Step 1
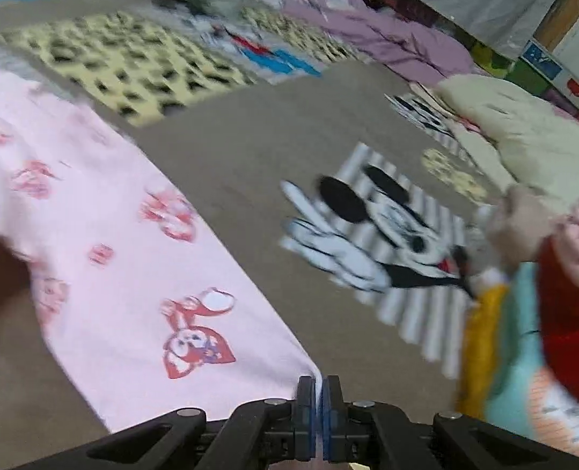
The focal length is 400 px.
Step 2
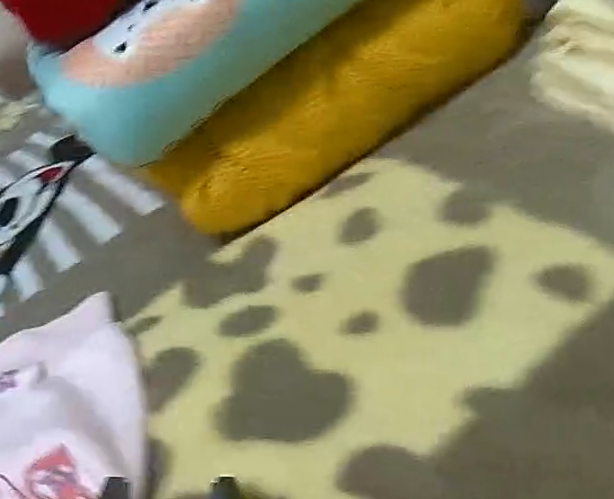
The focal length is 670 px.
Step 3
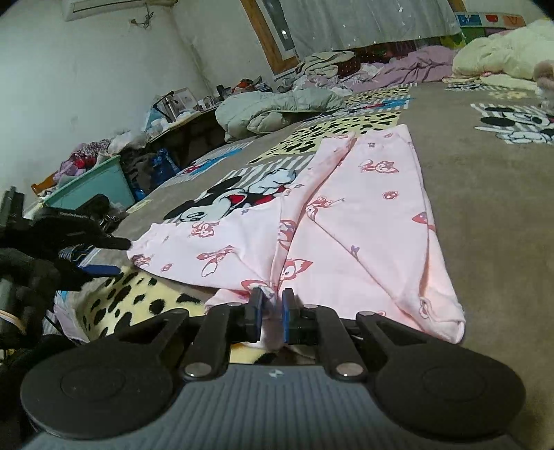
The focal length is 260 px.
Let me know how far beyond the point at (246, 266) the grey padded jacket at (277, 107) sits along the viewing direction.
650 mm

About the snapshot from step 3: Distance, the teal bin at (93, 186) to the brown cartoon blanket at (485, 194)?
1429 mm

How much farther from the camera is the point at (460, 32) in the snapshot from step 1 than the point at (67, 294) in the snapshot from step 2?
1059 mm

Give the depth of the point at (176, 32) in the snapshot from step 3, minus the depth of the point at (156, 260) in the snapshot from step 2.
1495 mm

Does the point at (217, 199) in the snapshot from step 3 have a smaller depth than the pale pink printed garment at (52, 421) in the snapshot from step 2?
no

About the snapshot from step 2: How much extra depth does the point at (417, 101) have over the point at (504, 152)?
37 mm

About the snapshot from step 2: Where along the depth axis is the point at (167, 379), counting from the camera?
195 mm

